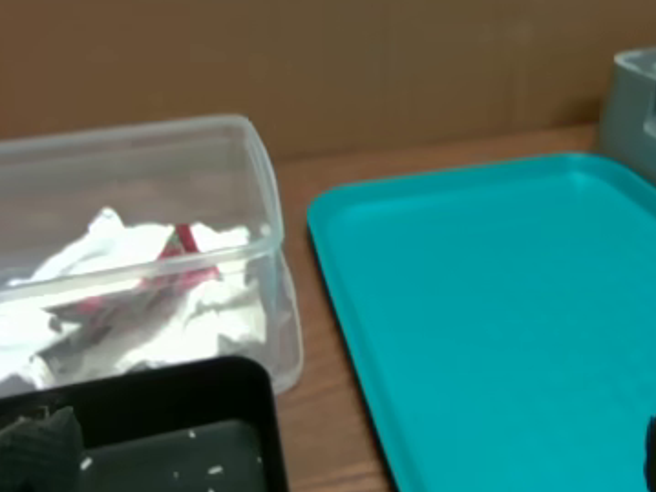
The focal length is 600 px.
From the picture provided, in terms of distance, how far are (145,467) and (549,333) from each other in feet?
0.84

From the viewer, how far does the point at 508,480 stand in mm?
300

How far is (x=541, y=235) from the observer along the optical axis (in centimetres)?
47.9

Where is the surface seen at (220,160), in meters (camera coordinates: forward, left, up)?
(0.448, 0.080, 0.065)

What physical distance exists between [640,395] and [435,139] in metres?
0.37

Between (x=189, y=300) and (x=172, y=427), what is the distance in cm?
7.0

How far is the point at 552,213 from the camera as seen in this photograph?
0.50 meters

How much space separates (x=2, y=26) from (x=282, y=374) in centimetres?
39.5

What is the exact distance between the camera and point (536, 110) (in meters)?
0.65

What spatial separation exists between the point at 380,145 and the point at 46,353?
0.41m

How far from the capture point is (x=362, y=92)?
598mm

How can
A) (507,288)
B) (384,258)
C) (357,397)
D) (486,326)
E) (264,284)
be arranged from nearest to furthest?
(264,284)
(357,397)
(486,326)
(507,288)
(384,258)

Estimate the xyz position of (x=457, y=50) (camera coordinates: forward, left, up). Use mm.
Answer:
(590, -133, 200)

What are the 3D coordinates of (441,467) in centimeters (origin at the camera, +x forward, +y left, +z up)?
(31.0, -5.9, -11.5)

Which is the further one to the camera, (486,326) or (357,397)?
(486,326)

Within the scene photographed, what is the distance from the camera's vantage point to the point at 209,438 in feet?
1.10

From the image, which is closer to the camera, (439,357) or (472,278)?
(439,357)

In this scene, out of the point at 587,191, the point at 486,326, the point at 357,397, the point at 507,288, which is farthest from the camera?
the point at 587,191

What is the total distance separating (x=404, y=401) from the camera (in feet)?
1.14

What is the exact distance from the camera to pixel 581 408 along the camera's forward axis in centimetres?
33.3

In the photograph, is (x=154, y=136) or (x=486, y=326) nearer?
(x=486, y=326)

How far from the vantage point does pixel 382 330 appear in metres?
0.40

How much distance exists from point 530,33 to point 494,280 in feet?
1.01
